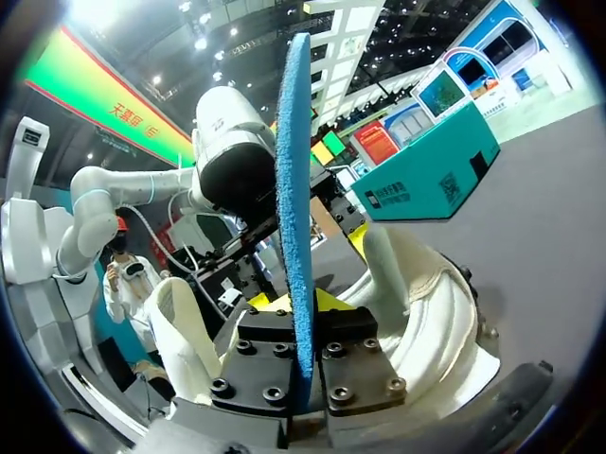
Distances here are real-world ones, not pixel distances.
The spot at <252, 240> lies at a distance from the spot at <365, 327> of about 0.15 m.
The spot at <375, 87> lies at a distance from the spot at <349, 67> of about 1.75 m.
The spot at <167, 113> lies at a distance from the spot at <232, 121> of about 6.44 m.
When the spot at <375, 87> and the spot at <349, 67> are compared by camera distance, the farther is the spot at <375, 87>.
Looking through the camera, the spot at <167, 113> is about 4.25 m away.
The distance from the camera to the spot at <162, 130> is 4.46 m.
